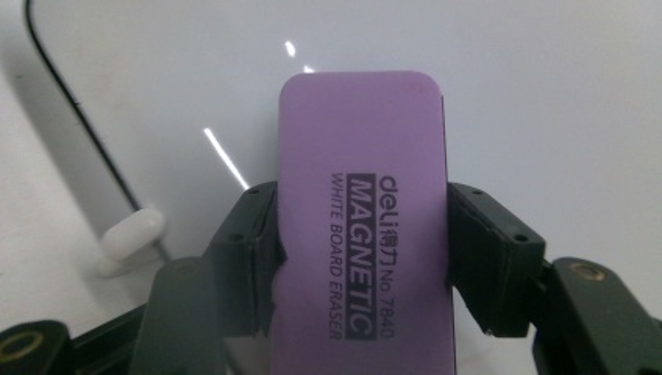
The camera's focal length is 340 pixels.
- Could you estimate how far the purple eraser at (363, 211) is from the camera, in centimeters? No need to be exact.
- approximately 9 cm
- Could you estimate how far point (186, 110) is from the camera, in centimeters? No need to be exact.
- approximately 13 cm
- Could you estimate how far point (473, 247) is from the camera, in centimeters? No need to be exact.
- approximately 8 cm
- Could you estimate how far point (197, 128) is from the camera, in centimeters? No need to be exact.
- approximately 13 cm
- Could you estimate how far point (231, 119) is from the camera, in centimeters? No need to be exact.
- approximately 13 cm
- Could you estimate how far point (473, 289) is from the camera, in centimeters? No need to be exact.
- approximately 8 cm
